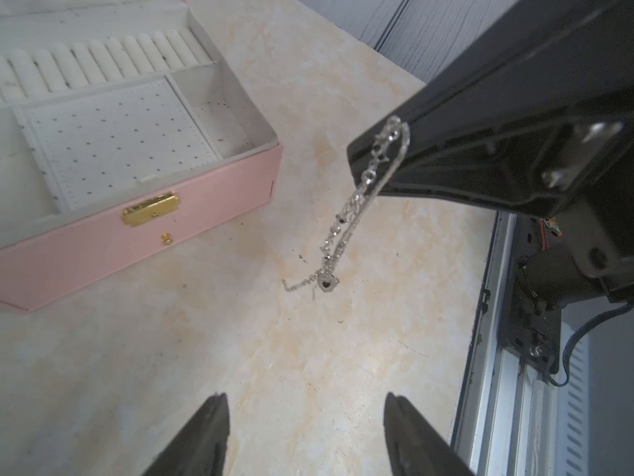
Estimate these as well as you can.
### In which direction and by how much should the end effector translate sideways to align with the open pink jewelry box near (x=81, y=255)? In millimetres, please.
147 mm left

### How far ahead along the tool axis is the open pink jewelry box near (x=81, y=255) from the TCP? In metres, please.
0.098 m

